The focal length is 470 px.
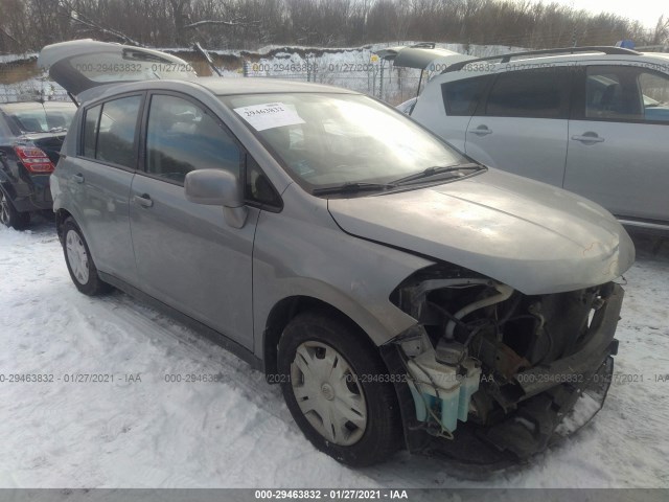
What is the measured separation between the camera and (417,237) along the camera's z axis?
1883 millimetres

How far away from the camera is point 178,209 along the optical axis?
2.79 metres

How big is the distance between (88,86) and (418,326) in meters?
5.68

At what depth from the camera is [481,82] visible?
17.0 ft

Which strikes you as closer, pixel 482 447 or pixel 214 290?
pixel 482 447

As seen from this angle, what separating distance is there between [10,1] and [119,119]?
30.5m

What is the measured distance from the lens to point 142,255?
3203 mm

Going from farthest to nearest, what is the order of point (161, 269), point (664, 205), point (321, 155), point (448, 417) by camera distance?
point (664, 205) → point (161, 269) → point (321, 155) → point (448, 417)

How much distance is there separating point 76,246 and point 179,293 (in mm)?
1805

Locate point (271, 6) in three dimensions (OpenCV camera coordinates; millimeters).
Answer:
(-4504, -17383, 33688)

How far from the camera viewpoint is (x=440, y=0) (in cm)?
3406

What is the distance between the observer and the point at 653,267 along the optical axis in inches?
172

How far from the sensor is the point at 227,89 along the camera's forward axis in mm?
2816

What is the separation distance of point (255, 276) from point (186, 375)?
3.38 ft

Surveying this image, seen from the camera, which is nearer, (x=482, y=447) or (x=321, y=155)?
(x=482, y=447)

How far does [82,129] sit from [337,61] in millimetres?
29271

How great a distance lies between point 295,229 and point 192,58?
3007cm

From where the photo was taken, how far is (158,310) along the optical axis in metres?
3.25

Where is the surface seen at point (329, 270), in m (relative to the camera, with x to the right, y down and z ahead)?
(-0.02, 0.08, 2.02)

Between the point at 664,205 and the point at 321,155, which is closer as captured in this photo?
the point at 321,155

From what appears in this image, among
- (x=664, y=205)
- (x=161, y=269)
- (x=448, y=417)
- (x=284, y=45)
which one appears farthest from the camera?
(x=284, y=45)

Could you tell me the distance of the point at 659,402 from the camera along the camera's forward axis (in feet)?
8.61

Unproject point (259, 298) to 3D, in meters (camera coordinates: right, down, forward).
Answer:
(-0.38, 0.24, 2.38)
